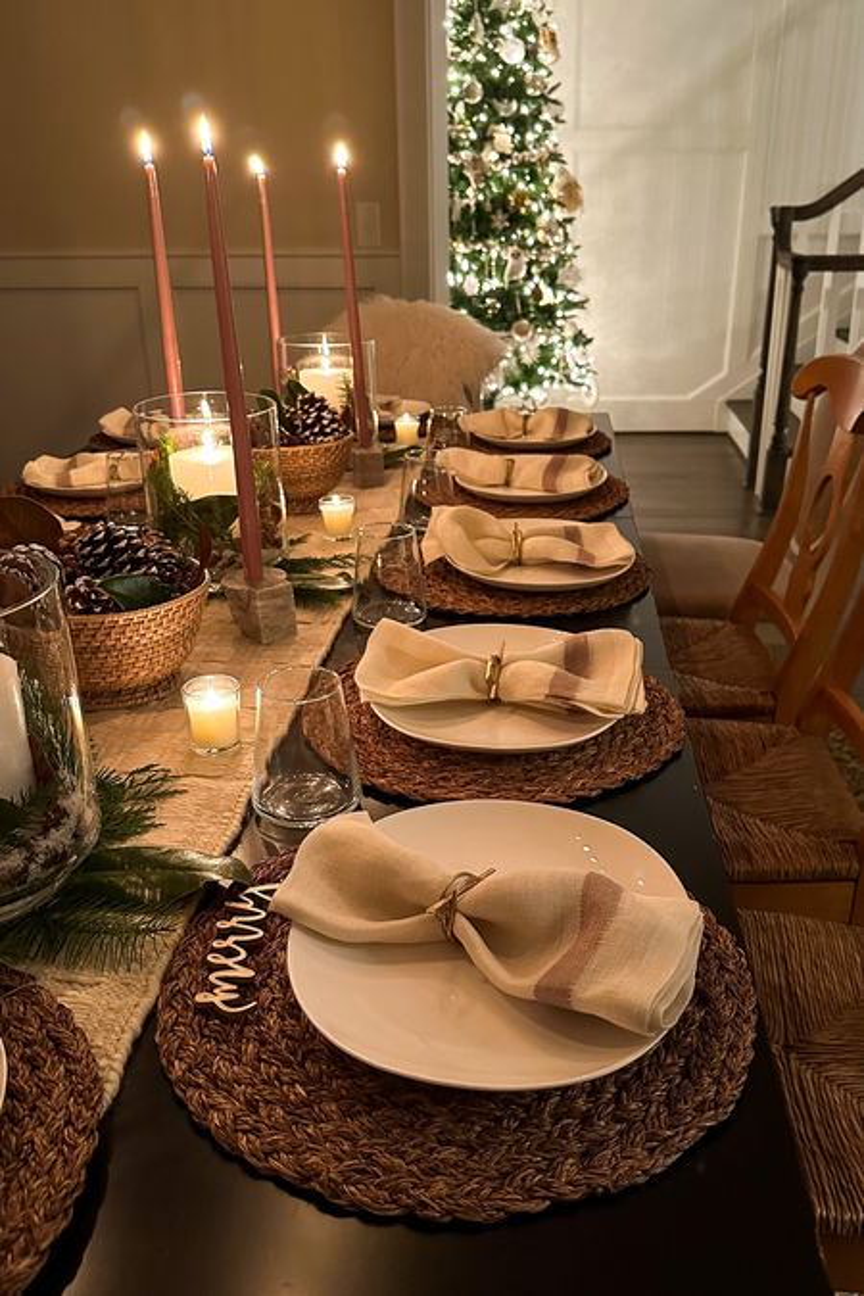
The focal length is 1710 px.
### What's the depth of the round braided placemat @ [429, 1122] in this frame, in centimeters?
Its depth is about 102.6 centimeters.

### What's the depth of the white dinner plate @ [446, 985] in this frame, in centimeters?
Its depth is about 112.4 centimeters.

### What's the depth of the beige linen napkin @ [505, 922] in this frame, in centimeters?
Its depth is about 112.3 centimeters.

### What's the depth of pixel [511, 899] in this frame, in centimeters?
Its depth is about 111.5 centimeters.

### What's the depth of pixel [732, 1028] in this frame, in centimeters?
Its depth is about 109.6 centimeters.

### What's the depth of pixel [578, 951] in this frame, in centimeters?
Its depth is about 108.9 centimeters.

